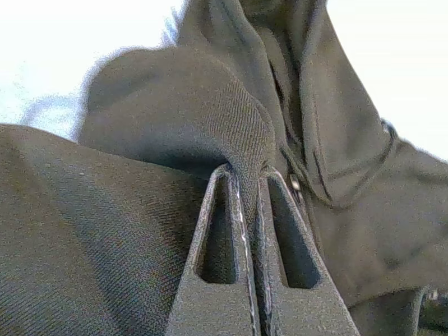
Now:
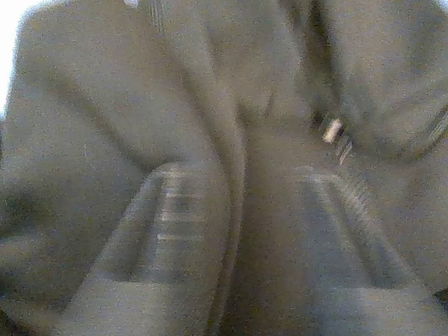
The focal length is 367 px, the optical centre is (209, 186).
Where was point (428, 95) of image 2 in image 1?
[355, 170]
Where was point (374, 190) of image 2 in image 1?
[315, 229]
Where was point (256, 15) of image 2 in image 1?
[256, 92]
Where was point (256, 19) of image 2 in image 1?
[255, 95]
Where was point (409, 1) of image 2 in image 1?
[354, 100]
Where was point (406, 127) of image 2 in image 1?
[339, 190]
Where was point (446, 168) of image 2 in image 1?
[359, 221]
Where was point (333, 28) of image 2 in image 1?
[305, 113]
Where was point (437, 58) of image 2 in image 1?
[364, 146]
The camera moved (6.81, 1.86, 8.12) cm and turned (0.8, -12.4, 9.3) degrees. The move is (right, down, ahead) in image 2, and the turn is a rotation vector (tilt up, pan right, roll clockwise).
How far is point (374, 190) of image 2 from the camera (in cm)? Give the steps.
Match in image 1: (315, 229)
Lens distortion: small
Corrected for the turn = (315, 229) rotated by (-0.8, 12.4, -9.3) degrees = (415, 212)
Shift in x = 415 - 374 = 41 px
Pixels from centre = 415 - 209 = 206 px
Depth = (focal length · move right - pixels from centre · move ahead) / shift = (367 · 6.81 - 206 · 8.12) / 41 = (2499.27 - 1672.72) / 41 = 826.55 / 41 = 20.2 cm
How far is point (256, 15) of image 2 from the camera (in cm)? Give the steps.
Match in image 1: (256, 92)
Lens distortion: small
Corrected for the turn = (256, 92) rotated by (-0.8, 12.4, -9.3) degrees = (323, 80)
Shift in x = 323 - 256 = 67 px
Pixels from centre = 323 - 209 = 114 px
Depth = (focal length · move right - pixels from centre · move ahead) / shift = (367 · 6.81 - 114 · 8.12) / 67 = (2499.27 - 925.68) / 67 = 1573.59 / 67 = 23.5 cm
